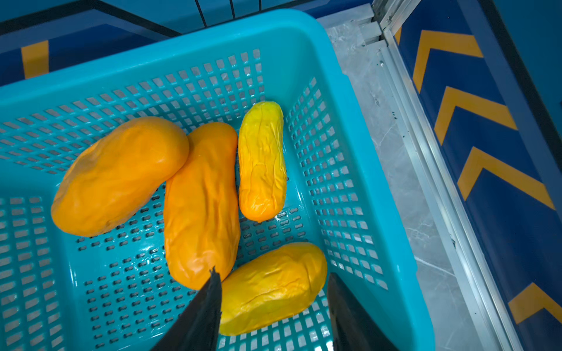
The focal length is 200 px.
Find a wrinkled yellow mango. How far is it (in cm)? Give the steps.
Position in the image: (112, 179)
Edges: (59, 227), (173, 124)
Span in pixels = sqrt((173 - 59)^2 + (227 - 124)^2) = 154 px
Physical span ≈ 13.3 cm
Distance = focal length * physical span / span in pixels = 200 * 13.3 / 154 = 17.3 cm
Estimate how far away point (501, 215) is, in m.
0.25
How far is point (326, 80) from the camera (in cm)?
15.2
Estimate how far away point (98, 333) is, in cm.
21.4
